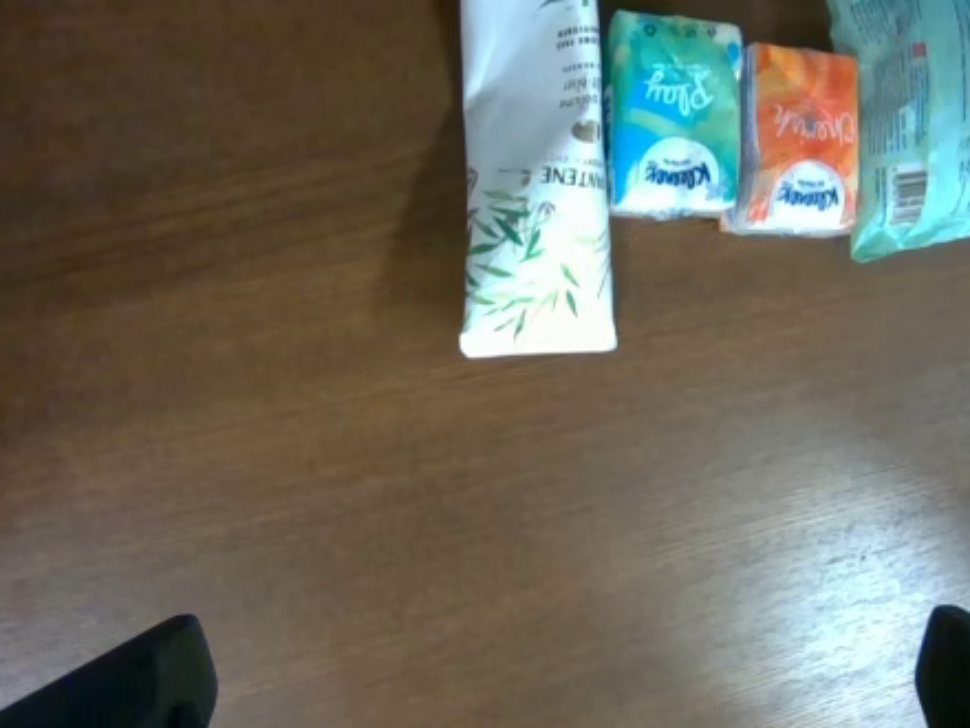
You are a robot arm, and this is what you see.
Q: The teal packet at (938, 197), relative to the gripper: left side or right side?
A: Right.
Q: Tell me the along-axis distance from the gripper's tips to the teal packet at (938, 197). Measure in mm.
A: 244 mm.
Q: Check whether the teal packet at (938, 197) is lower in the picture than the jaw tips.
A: No.
